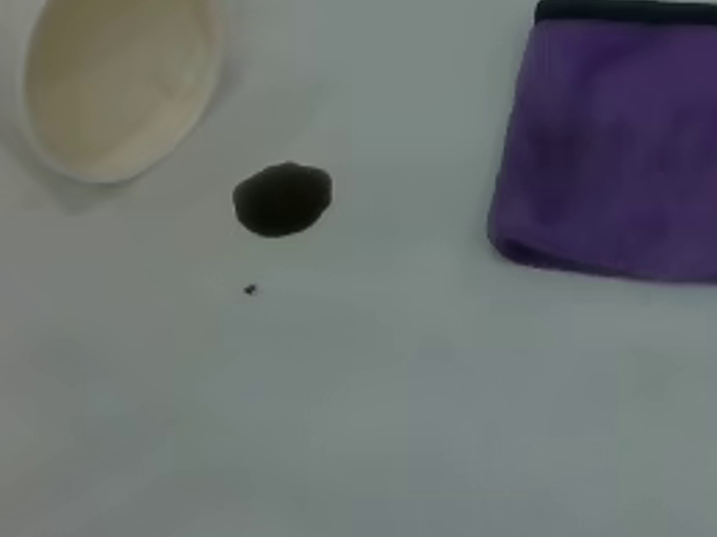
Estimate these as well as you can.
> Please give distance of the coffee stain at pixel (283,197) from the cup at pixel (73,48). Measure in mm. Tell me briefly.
I get 90 mm.
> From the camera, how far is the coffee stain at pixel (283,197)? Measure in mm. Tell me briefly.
The coffee stain at pixel (283,197) sits about 610 mm away.
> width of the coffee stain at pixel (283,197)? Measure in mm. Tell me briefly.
About 35 mm across.
